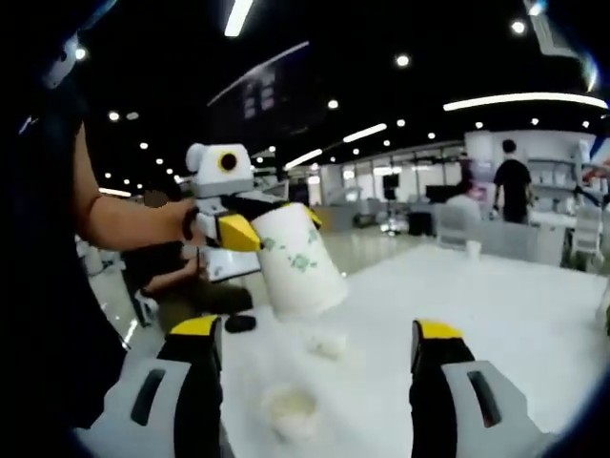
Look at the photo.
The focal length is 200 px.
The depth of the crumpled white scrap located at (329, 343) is 38 cm.
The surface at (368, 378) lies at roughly 31 cm from the camera.
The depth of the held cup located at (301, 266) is 15 cm.
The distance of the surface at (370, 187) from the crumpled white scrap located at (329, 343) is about 603 cm.
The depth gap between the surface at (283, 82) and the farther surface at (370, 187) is 543 cm.
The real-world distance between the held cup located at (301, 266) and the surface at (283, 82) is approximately 64 cm.
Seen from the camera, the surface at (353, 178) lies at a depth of 612 cm.
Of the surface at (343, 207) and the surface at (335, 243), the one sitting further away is the surface at (343, 207).
